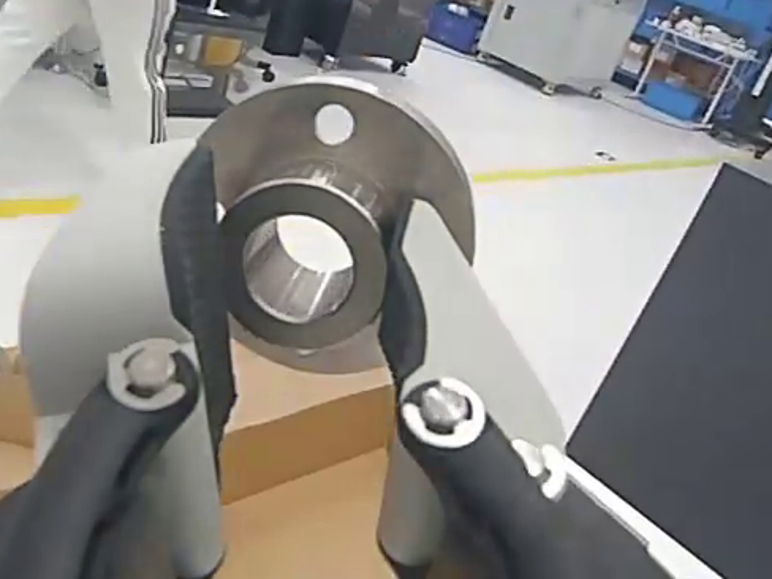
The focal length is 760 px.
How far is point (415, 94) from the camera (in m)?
4.90
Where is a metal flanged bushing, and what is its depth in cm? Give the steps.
Position in the image: (325, 163)
Edges: (325, 77), (368, 368)
Apparent size = sqrt((368 - 325)^2 + (368 - 77)^2) = 294 px
Physical size ≈ 5.4 cm
Distance from the camera = focal length * physical size / apparent size = 760 * 5.4 / 294 = 14.0 cm
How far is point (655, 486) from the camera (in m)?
1.23
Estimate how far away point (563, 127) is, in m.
5.28
